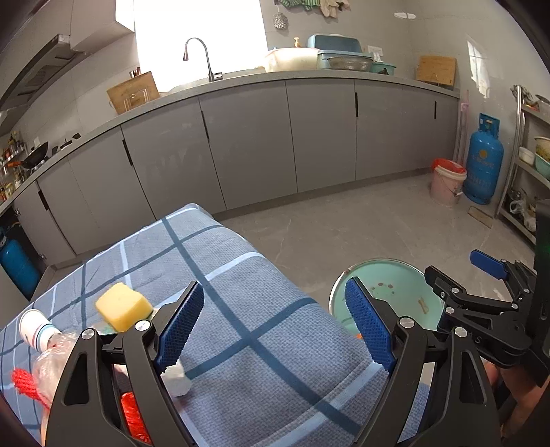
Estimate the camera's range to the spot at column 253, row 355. Around 6.9 in
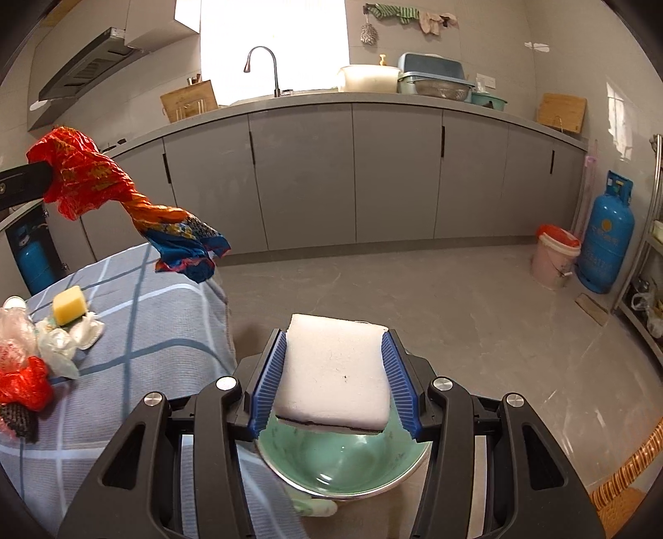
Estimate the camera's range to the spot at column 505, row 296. Around 37.3 in
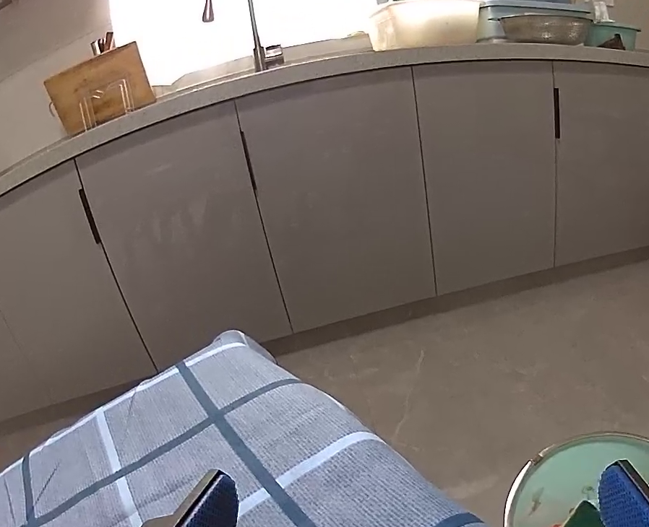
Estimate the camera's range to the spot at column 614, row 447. Around 13.6 in
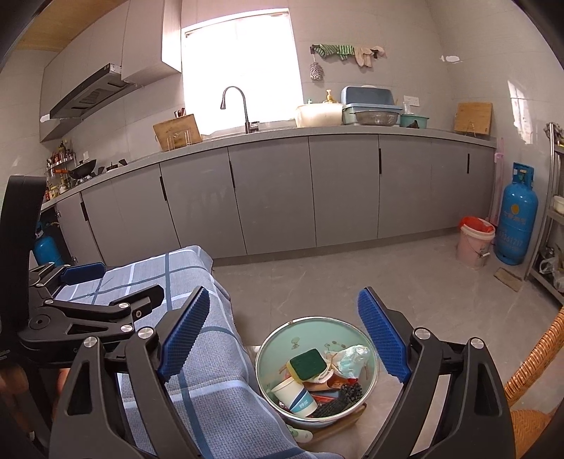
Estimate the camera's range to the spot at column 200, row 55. Around 49.1 in
